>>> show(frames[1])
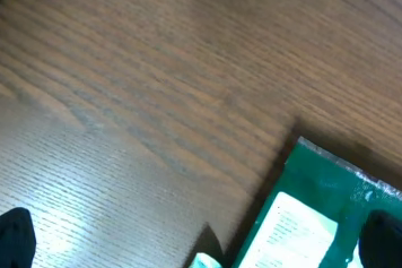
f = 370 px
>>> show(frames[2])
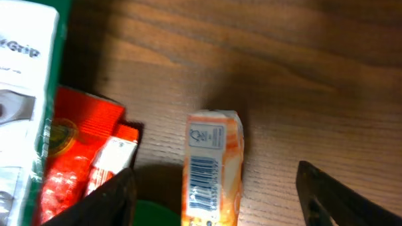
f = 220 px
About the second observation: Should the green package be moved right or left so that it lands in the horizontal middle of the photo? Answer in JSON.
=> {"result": "right"}
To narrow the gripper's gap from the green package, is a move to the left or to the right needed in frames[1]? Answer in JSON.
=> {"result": "right"}
